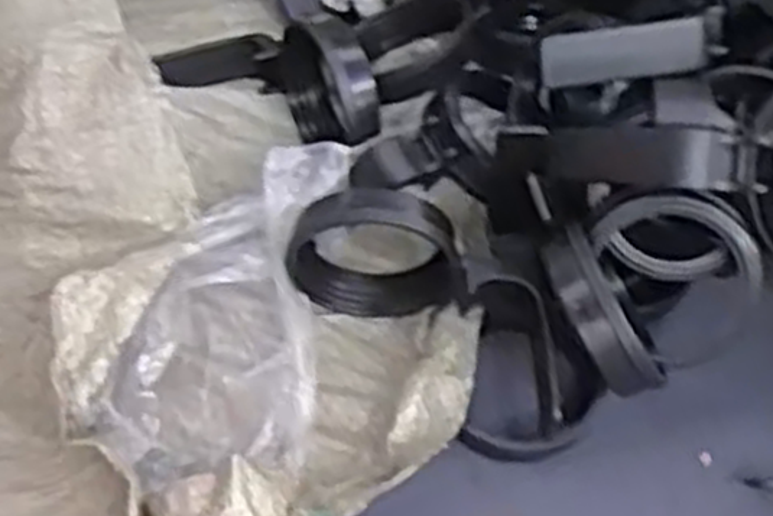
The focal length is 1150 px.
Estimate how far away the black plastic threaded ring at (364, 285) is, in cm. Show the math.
Endpoints: (285, 254), (459, 254)
True size ≈ 7.6 cm
Size in the image = 459 - 285 = 174 px
Depth = focal length · true size / size in the image = 1150 · 7.6 / 174 = 50.2 cm
